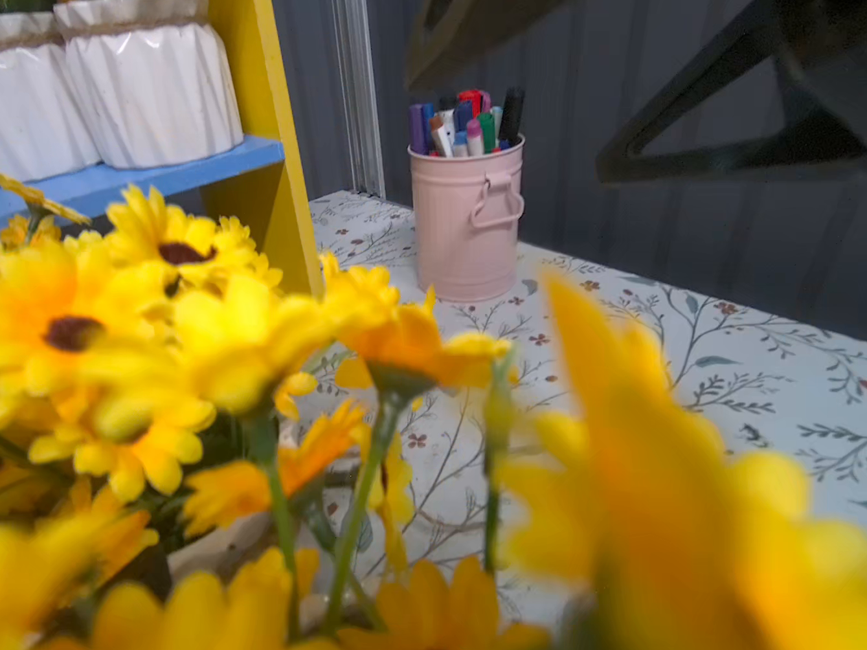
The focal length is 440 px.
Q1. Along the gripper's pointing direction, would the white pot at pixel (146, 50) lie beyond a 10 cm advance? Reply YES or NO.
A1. YES

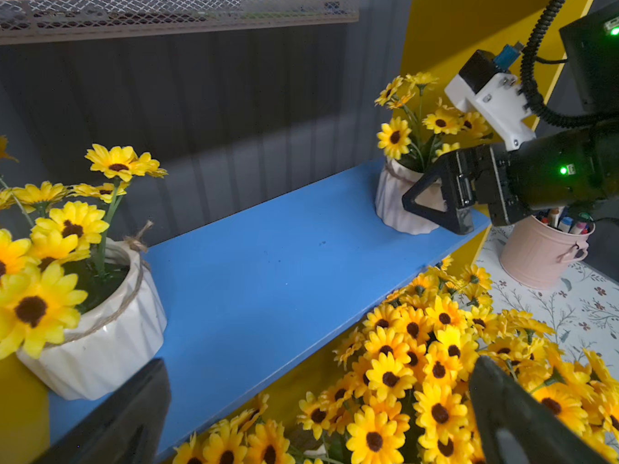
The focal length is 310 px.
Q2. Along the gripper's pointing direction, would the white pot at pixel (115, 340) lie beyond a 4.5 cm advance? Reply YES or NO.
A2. YES

